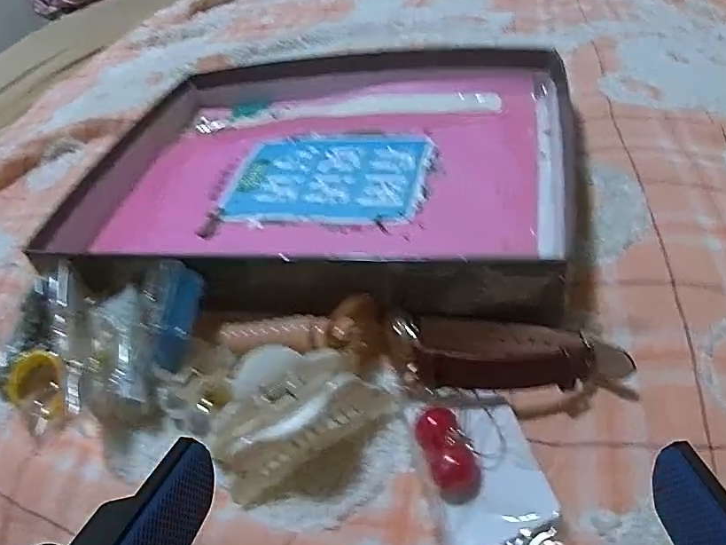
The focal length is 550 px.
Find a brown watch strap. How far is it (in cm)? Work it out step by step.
Pixel: (455, 351)
Edges: (411, 352), (594, 357)
Size in the image = sqrt((594 - 411)^2 + (357 - 352)^2) = 183 px
True size ≈ 7.0 cm
Distance from the camera = focal length * true size / size in the image = 550 * 7.0 / 183 = 21.0 cm
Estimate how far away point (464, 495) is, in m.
0.18
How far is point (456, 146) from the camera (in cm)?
33.7
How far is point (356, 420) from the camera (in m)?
0.21
